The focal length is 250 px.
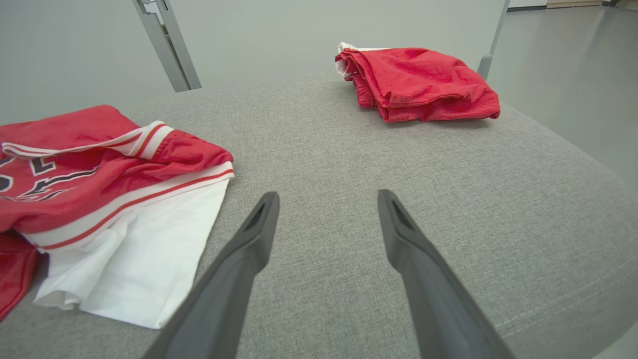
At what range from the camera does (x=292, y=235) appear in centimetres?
18.9

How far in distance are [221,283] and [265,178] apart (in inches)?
6.60

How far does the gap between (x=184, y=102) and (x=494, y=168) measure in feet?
1.335

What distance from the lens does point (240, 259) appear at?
7.4 centimetres

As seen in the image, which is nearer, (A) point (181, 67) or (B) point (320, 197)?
(B) point (320, 197)

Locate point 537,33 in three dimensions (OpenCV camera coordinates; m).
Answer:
(2.330, -1.549, 2.480)

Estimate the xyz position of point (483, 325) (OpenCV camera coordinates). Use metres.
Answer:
(0.038, 0.034, 0.055)

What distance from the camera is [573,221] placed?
18.9 centimetres

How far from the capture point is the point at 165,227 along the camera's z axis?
7.66 inches

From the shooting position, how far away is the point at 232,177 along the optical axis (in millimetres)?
229

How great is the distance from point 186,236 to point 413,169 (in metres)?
0.202

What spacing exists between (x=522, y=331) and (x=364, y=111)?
0.820 feet

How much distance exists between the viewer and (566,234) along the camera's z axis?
0.182 metres

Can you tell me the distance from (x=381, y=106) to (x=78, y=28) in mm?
759

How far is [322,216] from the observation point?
0.199 m

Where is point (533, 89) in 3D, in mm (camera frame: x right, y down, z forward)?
(1528, -637, 1679)

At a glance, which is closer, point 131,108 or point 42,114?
point 131,108

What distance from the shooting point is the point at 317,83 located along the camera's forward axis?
0.387m

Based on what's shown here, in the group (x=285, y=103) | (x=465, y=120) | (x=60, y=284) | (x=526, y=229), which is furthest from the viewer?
(x=285, y=103)

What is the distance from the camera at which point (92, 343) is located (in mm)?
147

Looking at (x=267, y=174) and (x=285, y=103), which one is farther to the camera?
(x=285, y=103)

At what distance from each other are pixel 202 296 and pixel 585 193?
305 mm

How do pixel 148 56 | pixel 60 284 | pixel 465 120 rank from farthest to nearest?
pixel 148 56, pixel 465 120, pixel 60 284
